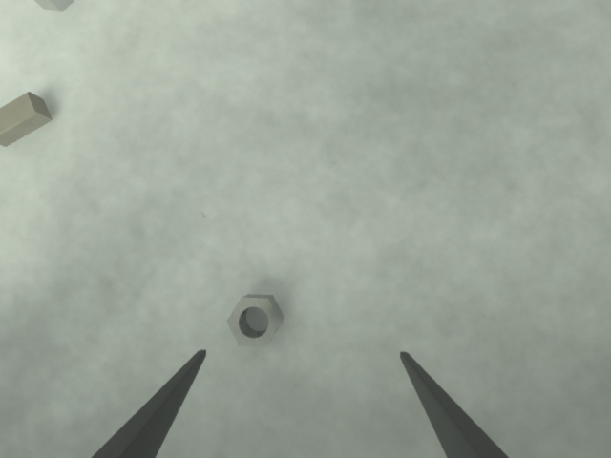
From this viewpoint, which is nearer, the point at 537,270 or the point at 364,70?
the point at 537,270

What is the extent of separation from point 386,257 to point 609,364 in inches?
7.42

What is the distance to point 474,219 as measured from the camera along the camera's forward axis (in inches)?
8.95

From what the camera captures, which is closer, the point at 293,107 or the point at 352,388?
the point at 352,388

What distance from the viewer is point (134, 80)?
0.27m

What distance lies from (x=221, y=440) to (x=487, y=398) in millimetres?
220

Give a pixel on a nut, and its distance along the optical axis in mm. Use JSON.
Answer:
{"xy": [245, 330], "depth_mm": 219}

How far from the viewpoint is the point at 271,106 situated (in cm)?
25.4

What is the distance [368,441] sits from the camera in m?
0.21

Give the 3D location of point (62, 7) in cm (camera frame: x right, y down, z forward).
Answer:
(-26.0, -23.8, 28.3)

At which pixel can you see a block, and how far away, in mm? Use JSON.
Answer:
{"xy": [22, 117], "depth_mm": 255}

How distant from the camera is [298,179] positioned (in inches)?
9.59

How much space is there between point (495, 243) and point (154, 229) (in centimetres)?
30.5

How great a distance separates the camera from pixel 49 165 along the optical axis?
0.27m

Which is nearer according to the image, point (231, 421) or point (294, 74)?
point (231, 421)

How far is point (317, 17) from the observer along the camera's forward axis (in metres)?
0.26

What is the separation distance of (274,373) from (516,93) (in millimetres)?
327

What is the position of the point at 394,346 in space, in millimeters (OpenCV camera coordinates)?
(75, 99, 221)

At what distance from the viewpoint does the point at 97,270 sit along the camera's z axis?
0.816 feet
